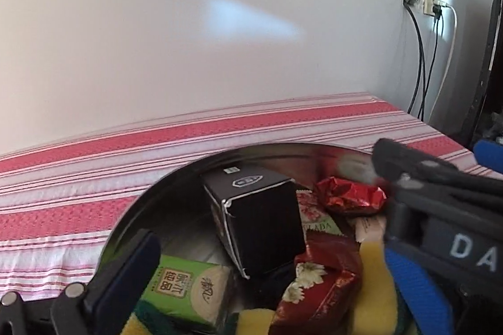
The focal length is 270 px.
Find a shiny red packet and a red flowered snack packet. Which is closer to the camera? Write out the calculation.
Shiny red packet: pixel (350, 197), depth ≈ 24.6 cm
Red flowered snack packet: pixel (315, 299), depth ≈ 12.0 cm
Compare the depths: 12.0 < 24.6
Closer: red flowered snack packet
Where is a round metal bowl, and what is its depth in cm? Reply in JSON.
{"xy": [172, 188], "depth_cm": 20.2}
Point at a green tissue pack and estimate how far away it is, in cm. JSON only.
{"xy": [190, 290], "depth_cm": 15.0}
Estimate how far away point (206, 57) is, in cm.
45.2
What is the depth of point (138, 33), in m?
0.381
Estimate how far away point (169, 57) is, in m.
0.424
